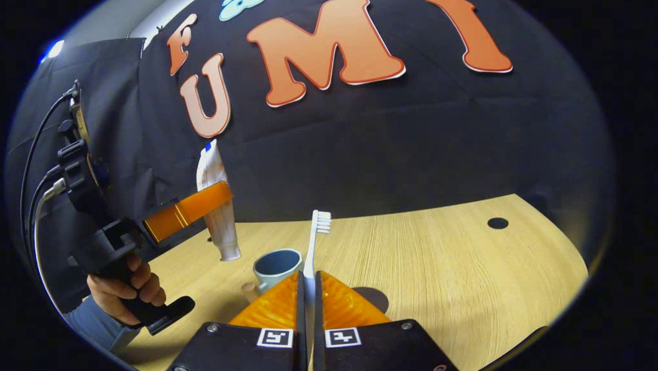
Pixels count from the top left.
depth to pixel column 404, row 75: 37 centimeters
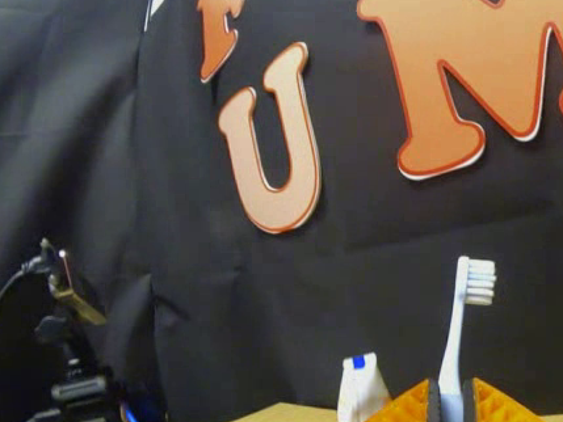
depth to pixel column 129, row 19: 110 centimeters
